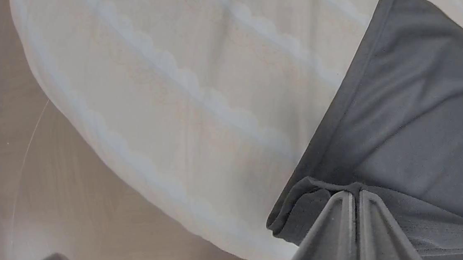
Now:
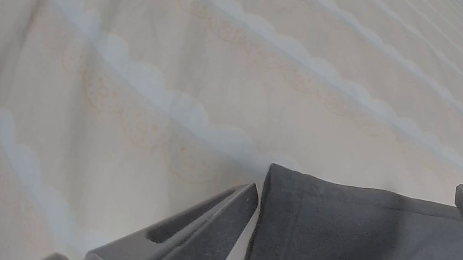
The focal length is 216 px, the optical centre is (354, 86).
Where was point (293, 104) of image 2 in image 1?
out of view
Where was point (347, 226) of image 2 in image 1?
[416, 7]
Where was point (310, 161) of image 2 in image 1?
out of view
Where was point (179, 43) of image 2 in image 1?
out of view
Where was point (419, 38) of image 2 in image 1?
out of view
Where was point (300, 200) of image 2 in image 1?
out of view
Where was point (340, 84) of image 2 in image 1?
out of view
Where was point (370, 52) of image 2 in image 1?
out of view
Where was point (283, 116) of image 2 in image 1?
out of view
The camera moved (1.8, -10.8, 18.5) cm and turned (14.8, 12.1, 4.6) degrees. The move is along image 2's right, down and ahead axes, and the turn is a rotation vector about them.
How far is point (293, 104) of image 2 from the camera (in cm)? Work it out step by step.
Match in image 1: out of view, so can't triangulate
Depth by eye ≈ 13.0 cm
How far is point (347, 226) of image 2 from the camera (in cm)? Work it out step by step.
Match in image 1: (416, 7)
Lens distortion: too large to triangulate
Depth by eye ≈ 10.3 cm
